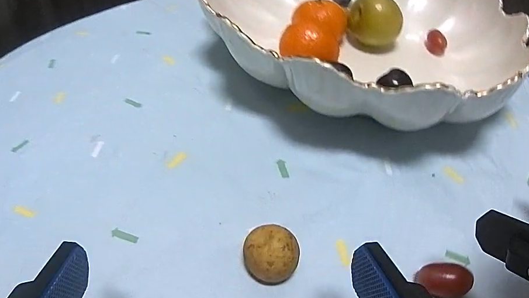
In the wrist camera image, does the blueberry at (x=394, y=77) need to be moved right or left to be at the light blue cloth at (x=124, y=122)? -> left
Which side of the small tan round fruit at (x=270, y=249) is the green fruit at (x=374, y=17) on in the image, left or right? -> right
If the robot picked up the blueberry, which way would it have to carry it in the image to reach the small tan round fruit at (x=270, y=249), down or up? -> down
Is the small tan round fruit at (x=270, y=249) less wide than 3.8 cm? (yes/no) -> yes
